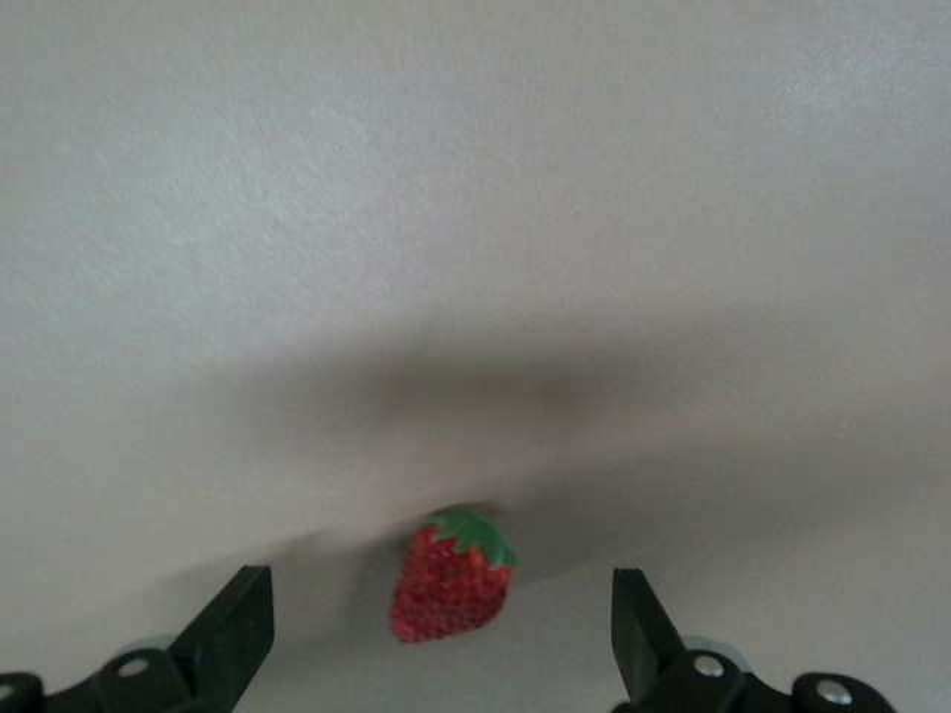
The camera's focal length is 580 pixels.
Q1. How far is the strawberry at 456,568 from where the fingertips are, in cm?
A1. 1.1 cm

